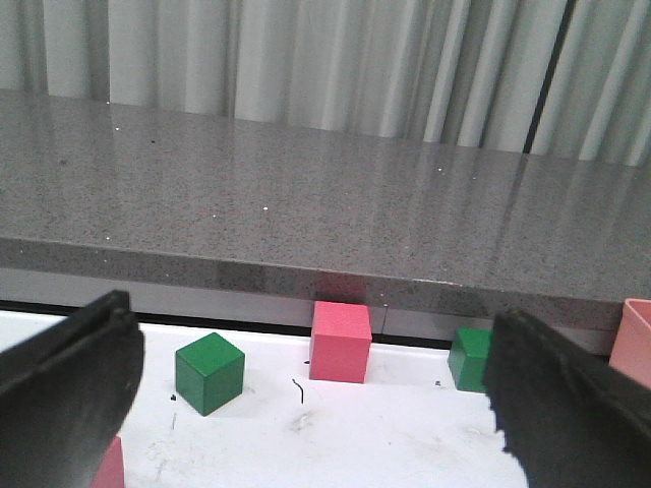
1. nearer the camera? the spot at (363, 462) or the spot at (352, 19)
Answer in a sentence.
The nearer to the camera, of the spot at (363, 462) and the spot at (352, 19), is the spot at (363, 462).
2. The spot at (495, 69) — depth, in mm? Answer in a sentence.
The range from the camera to the spot at (495, 69) is 1096 mm.
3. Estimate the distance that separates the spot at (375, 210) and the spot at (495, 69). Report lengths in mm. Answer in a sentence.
distance from the spot at (375, 210) to the spot at (495, 69) is roughly 570 mm
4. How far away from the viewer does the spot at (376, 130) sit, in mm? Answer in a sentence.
From where the picture was taken, the spot at (376, 130) is about 1146 mm away.
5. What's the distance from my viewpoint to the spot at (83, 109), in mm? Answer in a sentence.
The range from the camera to the spot at (83, 109) is 1021 mm.
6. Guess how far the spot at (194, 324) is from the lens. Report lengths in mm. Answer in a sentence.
The z-distance from the camera to the spot at (194, 324) is 592 mm.
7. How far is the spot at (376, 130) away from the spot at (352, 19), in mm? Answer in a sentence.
A straight line from the spot at (376, 130) to the spot at (352, 19) would be 244 mm long.
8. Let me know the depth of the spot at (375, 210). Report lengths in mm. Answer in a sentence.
Relative to the camera, the spot at (375, 210) sits at a depth of 727 mm.
